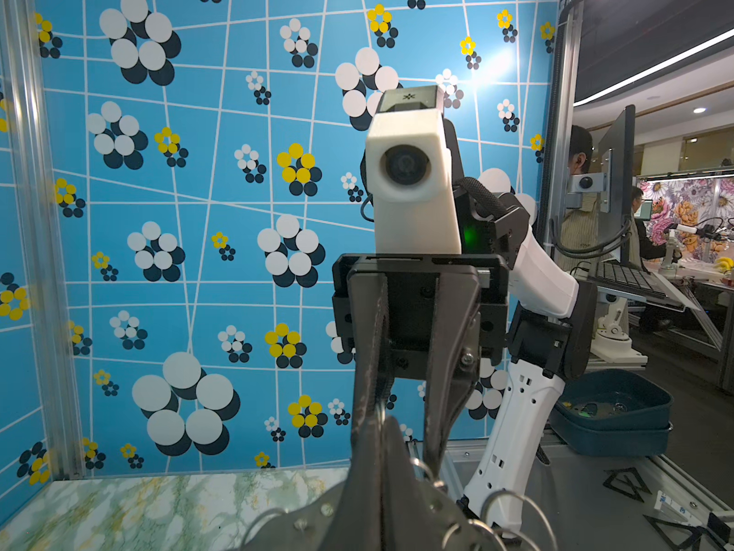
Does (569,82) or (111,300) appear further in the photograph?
(111,300)

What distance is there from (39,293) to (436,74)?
86.0 centimetres

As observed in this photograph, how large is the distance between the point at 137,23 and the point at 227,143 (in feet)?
0.786

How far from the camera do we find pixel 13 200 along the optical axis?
557 millimetres

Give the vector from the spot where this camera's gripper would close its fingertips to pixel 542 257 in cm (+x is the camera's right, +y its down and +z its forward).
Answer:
(19.7, -6.5, 24.4)

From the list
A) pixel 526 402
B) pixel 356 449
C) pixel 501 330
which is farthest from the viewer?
pixel 526 402

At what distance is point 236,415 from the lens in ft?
2.411

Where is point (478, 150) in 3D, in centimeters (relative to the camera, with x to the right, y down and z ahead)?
(23.3, -24.3, 61.5)

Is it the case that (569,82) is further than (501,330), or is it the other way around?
(569,82)

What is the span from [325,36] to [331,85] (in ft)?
0.265

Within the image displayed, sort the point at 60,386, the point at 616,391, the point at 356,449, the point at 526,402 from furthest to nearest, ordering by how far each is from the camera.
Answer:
the point at 616,391 > the point at 60,386 > the point at 526,402 > the point at 356,449

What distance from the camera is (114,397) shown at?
2.345ft

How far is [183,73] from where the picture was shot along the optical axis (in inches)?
22.39

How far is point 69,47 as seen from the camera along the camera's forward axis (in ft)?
1.812

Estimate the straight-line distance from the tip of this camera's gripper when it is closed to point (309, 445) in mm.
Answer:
746

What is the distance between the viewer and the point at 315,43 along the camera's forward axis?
1.836ft

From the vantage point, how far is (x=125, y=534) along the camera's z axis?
1.689ft

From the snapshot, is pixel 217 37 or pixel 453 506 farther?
pixel 217 37

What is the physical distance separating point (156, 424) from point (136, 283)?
30.5cm

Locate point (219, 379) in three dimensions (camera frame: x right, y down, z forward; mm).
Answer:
(-326, 214, 714)

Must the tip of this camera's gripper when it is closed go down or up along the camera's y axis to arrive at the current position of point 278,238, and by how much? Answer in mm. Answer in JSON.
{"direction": "up", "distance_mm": 119}

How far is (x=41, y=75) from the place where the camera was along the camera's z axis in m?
0.554

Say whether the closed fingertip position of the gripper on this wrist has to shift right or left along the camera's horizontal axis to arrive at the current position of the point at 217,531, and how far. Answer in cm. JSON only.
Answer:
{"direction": "left", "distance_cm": 23.9}

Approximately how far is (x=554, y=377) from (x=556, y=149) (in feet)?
1.441

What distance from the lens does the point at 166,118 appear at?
586 millimetres

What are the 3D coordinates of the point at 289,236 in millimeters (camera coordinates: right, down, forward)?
(-160, -80, 646)

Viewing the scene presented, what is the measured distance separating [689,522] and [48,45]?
1403 millimetres
